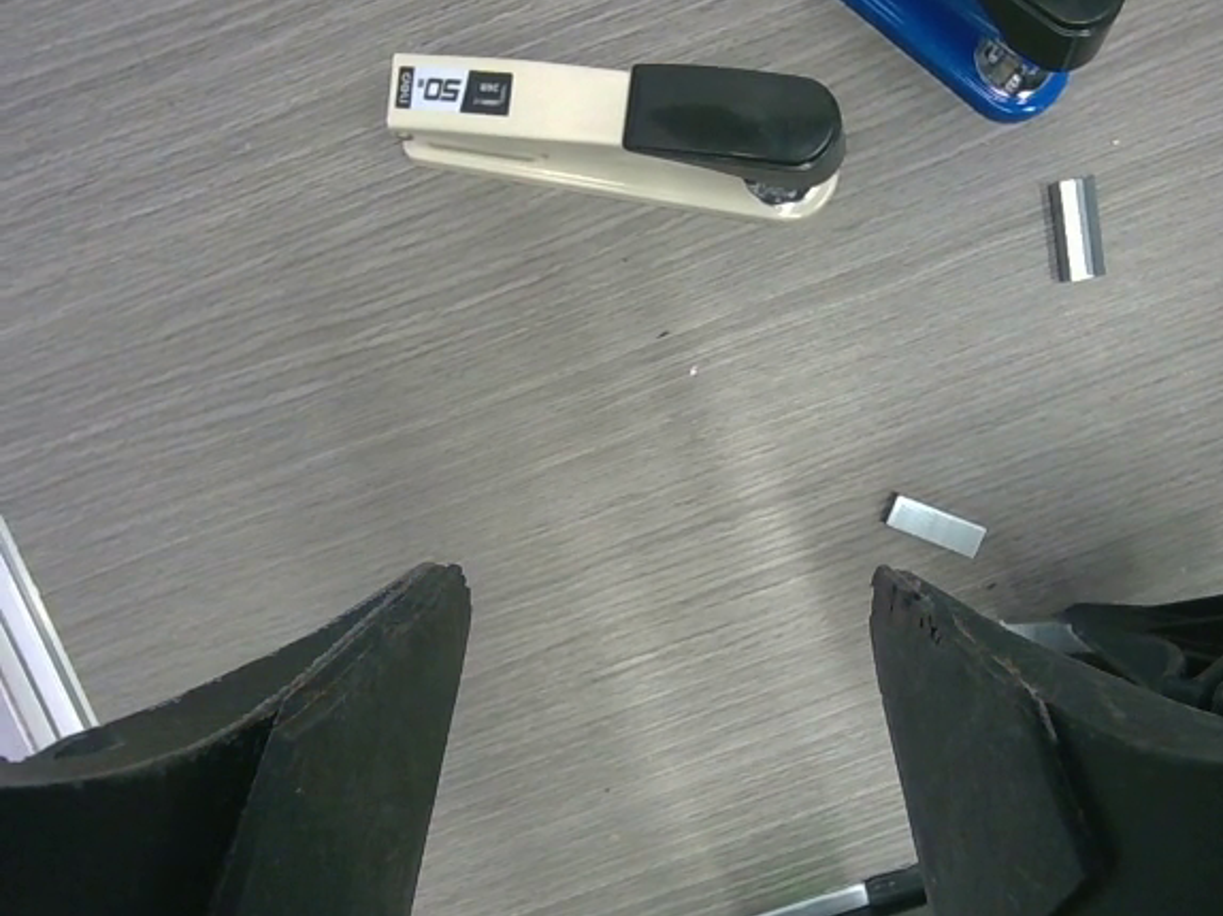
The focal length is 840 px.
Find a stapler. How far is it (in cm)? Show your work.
Position in the image: (721, 141)
Endpoints: (388, 102), (843, 155)
Apparent size = √((843 - 388)² + (155 - 102)²) = 458 px
True size ≈ 14.5 cm
Depth = focal length · true size / apparent size = 840 · 14.5 / 458 = 26.6 cm
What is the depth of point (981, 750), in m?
0.096
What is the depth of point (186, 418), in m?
0.313
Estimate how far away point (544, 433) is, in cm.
31.3
